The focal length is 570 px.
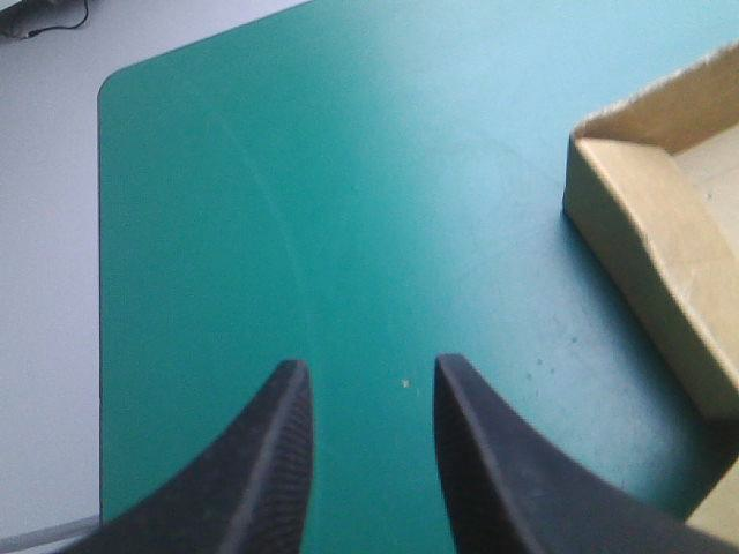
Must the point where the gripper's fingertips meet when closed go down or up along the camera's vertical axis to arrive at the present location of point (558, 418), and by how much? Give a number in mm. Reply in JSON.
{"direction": "down", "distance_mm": 86}

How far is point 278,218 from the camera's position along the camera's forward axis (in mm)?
515

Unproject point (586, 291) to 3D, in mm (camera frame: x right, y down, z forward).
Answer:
(162, 32, 421)

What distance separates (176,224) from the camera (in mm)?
543

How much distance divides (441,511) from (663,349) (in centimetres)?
18.6

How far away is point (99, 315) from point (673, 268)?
1.555 feet

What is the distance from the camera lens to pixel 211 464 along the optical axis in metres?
0.08

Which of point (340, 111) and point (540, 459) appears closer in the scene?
point (540, 459)

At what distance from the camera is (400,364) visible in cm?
43.9

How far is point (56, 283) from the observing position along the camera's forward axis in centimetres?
57.1

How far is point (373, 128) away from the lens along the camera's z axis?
521mm

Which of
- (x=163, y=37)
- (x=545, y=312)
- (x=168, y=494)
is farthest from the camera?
(x=163, y=37)

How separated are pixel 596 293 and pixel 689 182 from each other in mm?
106

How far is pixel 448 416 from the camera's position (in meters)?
0.10

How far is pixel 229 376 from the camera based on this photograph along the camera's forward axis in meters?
0.47

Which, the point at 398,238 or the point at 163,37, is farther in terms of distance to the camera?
the point at 163,37

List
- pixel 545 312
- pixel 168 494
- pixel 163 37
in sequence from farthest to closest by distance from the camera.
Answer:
pixel 163 37, pixel 545 312, pixel 168 494

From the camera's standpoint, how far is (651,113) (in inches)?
14.73

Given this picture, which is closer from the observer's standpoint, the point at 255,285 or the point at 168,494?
the point at 168,494

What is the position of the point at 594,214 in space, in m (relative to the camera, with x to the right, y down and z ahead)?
(0.156, -0.023, 0.390)

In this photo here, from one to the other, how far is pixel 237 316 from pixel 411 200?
18.0 centimetres

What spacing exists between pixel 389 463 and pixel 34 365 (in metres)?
0.36

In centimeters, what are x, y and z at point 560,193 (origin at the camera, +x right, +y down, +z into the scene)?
(15.4, -4.4, 45.2)

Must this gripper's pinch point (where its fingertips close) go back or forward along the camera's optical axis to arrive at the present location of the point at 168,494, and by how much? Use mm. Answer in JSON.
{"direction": "back", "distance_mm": 48}

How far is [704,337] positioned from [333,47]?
415 millimetres

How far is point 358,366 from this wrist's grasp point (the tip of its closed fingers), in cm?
33.3

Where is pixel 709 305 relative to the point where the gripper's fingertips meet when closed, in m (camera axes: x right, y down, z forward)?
(0.194, 0.001, 0.208)
